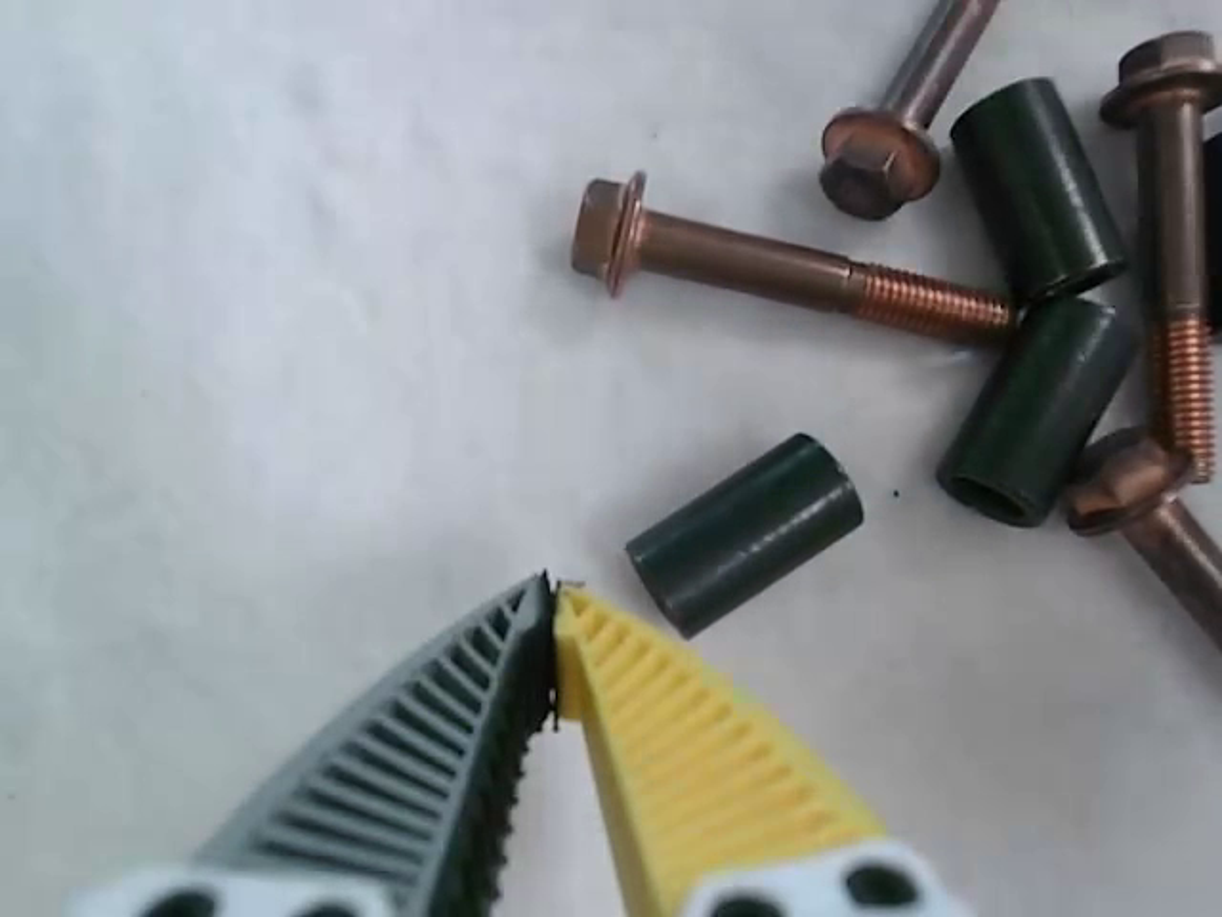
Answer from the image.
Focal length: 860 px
Say the depth of the loose sleeve located at column 743, row 532. Answer in a sentence.
Answer:
Its depth is about 13.5 cm.
Let's figure out how wide the loose sleeve located at column 743, row 532 is. Tell me briefly.
Answer:
Best guess: 1.8 cm.
Tell me the actual length of the loose sleeve located at column 743, row 532. Answer in a sentence.
Answer:
It measures roughly 3.6 cm.
